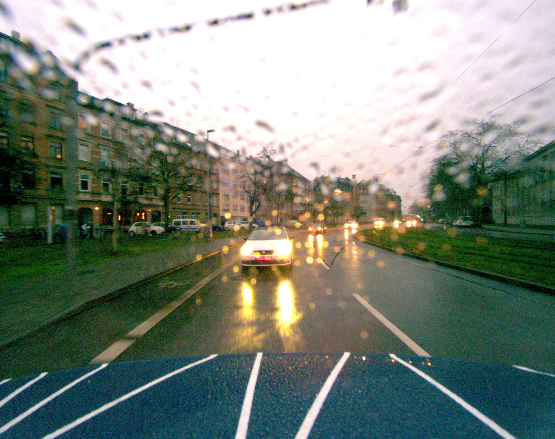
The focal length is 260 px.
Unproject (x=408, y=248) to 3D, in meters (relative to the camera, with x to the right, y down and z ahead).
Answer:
(6.63, 1.50, 13.71)

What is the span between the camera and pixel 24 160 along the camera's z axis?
25241 millimetres

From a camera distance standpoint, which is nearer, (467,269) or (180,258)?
(467,269)

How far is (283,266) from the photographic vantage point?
8.68m

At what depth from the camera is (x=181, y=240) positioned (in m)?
20.7

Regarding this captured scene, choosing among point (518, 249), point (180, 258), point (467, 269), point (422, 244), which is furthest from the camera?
point (422, 244)

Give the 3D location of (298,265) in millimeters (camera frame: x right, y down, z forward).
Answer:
(753, 1792, 10193)

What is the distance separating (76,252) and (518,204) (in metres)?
74.8

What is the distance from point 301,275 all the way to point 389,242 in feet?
36.2

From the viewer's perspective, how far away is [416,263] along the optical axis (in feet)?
31.5

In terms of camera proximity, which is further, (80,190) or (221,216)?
(221,216)

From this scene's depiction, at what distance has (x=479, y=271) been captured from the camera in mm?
7812

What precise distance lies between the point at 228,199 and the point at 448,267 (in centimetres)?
5005

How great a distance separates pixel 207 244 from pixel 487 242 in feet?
58.5

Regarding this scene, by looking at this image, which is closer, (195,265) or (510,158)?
(195,265)

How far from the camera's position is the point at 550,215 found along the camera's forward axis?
4216 centimetres

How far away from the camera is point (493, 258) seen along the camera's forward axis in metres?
10.5

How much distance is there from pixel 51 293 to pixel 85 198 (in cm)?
3112

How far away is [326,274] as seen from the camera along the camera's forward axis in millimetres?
8205

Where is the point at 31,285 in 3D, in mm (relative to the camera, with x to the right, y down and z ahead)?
(-6413, 1719, 6254)

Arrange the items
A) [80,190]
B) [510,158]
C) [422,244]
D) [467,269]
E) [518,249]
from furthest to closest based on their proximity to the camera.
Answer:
[510,158], [80,190], [422,244], [518,249], [467,269]

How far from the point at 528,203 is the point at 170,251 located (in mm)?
64376

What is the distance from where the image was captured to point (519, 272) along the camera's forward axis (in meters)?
7.73
